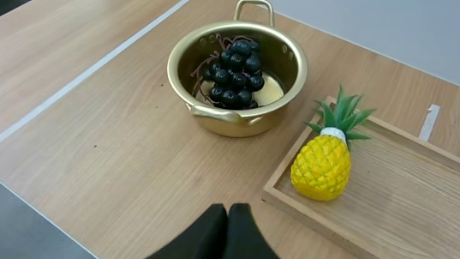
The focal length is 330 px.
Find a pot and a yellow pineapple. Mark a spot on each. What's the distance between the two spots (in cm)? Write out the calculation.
Pot: pixel (283, 56), depth ~ 44.1 cm
Yellow pineapple: pixel (320, 169), depth ~ 32.2 cm
Offset in the image plane ~ 13.8 cm
Depth offset = 44.1 - 32.2 = 11.9 cm
Distance = sqrt(offset in the image plane**2 + depth offset**2) = sqrt(13.8**2 + 11.9**2) = 18.2 cm
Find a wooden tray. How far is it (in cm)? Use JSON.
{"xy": [448, 227], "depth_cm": 35.0}
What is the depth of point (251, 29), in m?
0.443
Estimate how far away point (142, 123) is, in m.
0.427
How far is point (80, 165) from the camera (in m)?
0.387
